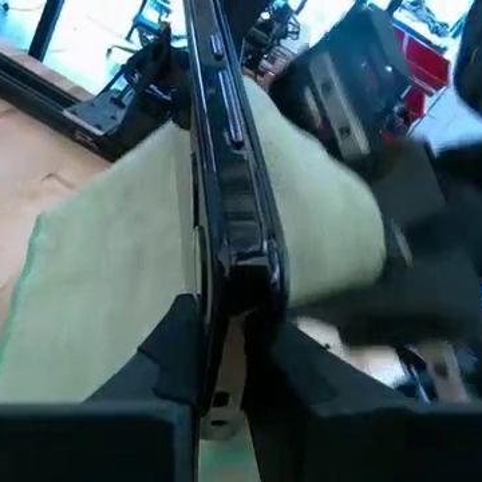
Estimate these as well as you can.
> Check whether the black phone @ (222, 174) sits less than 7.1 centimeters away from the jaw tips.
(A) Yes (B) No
A
